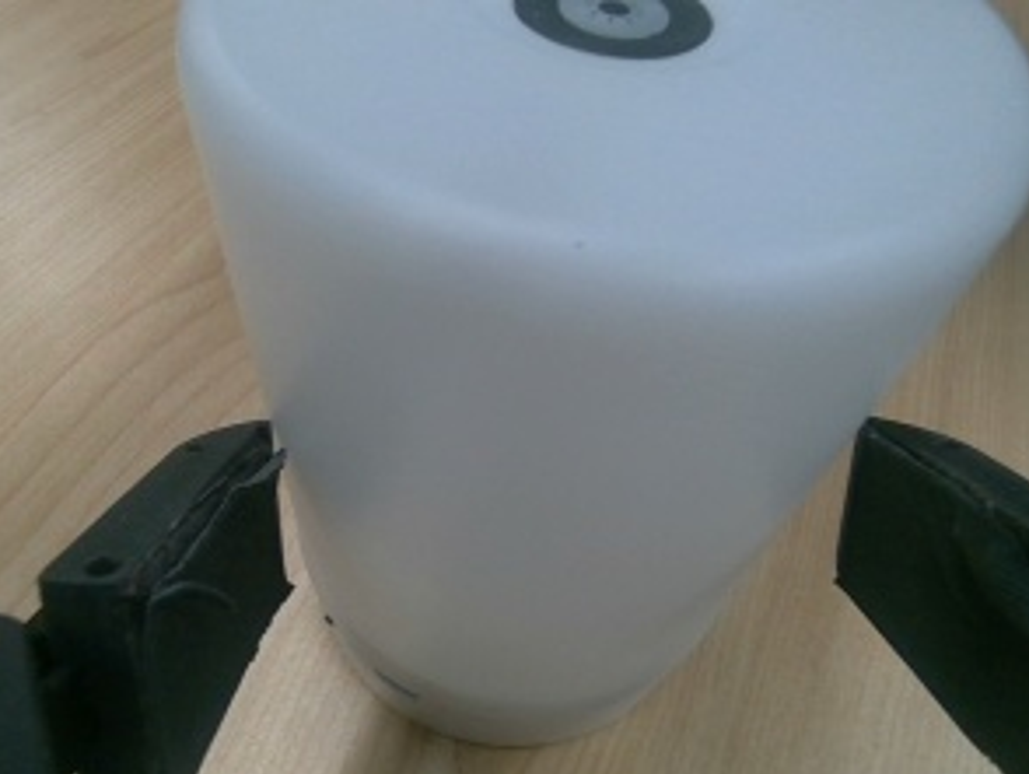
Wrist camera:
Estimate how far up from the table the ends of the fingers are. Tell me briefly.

The tips are 6.0 centimetres up.

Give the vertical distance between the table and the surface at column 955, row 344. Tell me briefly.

Its height is 0.0 centimetres.

